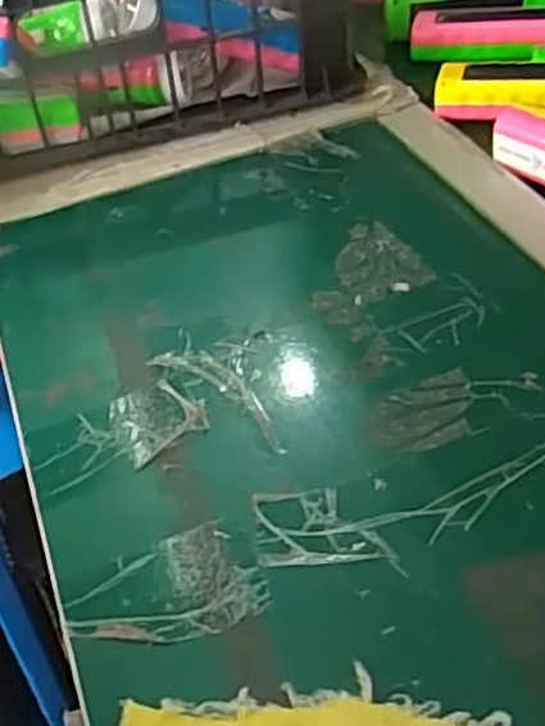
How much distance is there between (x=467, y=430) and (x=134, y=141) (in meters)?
0.338

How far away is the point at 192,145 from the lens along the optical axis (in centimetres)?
58.0

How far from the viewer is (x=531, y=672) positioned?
29.5 cm

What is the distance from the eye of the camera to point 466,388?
0.400 meters

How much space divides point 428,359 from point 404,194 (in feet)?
0.483

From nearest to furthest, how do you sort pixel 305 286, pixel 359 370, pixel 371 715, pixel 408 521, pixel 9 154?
pixel 371 715
pixel 408 521
pixel 359 370
pixel 305 286
pixel 9 154

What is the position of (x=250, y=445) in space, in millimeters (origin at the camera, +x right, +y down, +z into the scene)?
(-11, 39, 385)

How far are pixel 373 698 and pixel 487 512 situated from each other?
0.315ft

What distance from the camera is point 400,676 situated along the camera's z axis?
11.77 inches

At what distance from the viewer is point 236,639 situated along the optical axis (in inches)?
12.33

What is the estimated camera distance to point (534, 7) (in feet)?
2.171

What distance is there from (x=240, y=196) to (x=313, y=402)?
0.622 feet

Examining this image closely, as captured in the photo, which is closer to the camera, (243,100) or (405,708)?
(405,708)

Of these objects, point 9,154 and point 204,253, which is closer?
point 204,253

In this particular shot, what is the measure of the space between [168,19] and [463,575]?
415mm

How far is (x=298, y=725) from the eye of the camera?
0.288 meters

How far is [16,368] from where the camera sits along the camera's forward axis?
1.418ft

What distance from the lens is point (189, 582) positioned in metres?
0.333

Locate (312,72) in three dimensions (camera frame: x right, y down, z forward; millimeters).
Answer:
(29, -215, 600)

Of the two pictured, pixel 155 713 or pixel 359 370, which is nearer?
pixel 155 713

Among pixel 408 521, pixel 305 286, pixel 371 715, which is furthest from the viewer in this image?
pixel 305 286

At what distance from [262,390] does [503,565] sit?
0.469ft

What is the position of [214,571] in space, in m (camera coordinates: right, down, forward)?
(-0.024, 0.086, 0.336)
